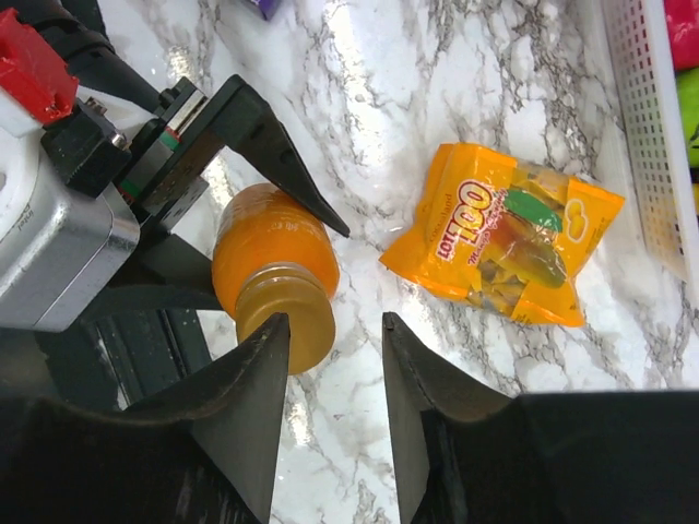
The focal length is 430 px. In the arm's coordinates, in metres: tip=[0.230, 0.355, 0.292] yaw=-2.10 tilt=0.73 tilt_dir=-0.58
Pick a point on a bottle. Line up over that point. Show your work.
Bottle: pixel (275, 264)
Going straight down, the gripper lands at: (334, 305)
Error right in the image ≈ -0.026 m
Error up in the image ≈ 0.014 m
Image right, in the arm's axes = (cos(yaw), sin(yaw)) = (cos(-2.10), sin(-2.10)) = (-0.505, -0.863)
Image up, in the arm's axes = (-sin(yaw), cos(yaw)) = (0.863, -0.505)
Move = error right × image right + error up × image up = -0.026 × (-0.505, -0.863) + 0.014 × (0.863, -0.505) = (0.025, 0.015) m
Target = tip + move = (0.230, 0.355) + (0.025, 0.015) = (0.255, 0.370) m
Length of the move = √(0.025² + 0.015²) = 0.029 m
Lined up before moving (within 0.02 m)? 0.029 ≥ 0.02, so no
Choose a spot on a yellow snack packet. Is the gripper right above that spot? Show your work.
Yellow snack packet: pixel (506, 229)
Going straight down, the gripper lands at: (334, 305)
Error right in the image ≈ 0.141 m
Error up in the image ≈ 0.016 m
Image right, in the arm's axes = (cos(yaw), sin(yaw)) = (cos(-2.10), sin(-2.10)) = (-0.505, -0.863)
Image up, in the arm's axes = (-sin(yaw), cos(yaw)) = (0.863, -0.505)
Move = error right × image right + error up × image up = 0.141 × (-0.505, -0.863) + 0.016 × (0.863, -0.505) = (-0.057, -0.130) m
Target = tip + move = (0.230, 0.355) + (-0.057, -0.130) = (0.173, 0.225) m
Length of the move = √((-0.057)² + (-0.130)²) = 0.142 m
Lined up (within 0.02 m)? 0.142 ≥ 0.02, so no
